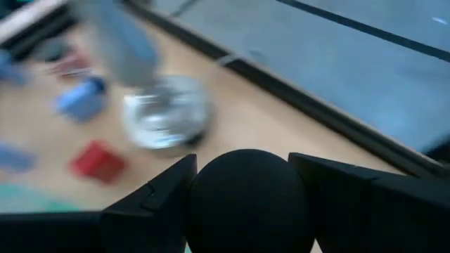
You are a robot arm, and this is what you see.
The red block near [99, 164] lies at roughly 28.4 cm from the camera.
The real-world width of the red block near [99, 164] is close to 5.5 cm.
